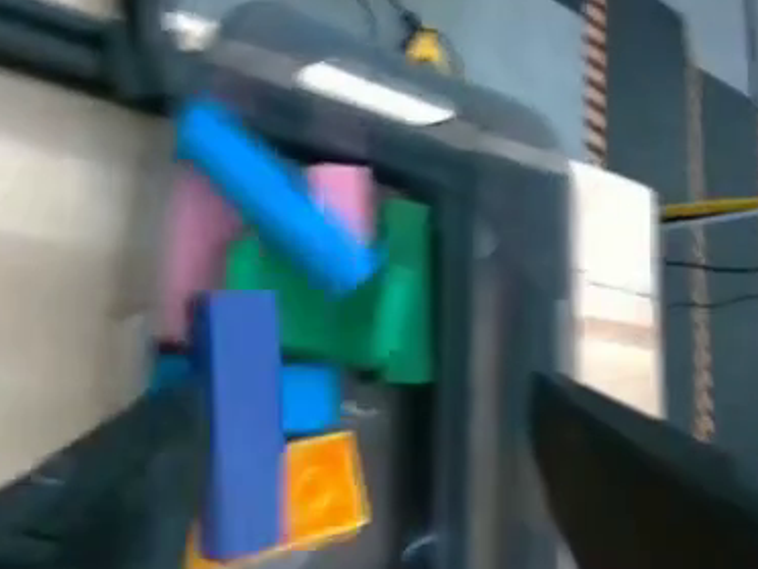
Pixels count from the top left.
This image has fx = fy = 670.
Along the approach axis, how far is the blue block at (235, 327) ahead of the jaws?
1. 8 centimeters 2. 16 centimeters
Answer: 1
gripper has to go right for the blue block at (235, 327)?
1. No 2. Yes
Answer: 1
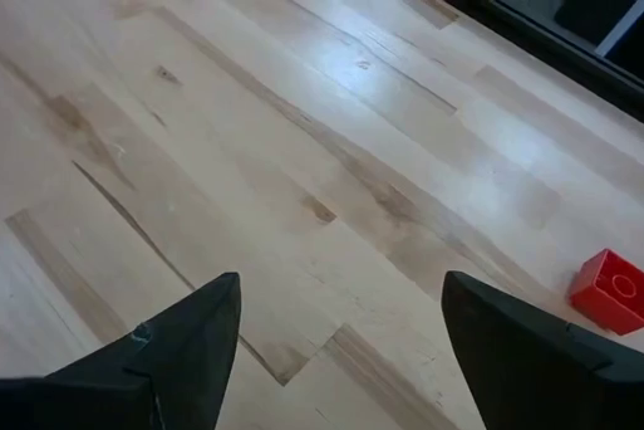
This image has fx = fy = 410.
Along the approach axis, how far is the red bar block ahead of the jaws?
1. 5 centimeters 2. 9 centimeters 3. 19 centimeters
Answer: 2
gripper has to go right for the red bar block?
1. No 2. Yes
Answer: 2
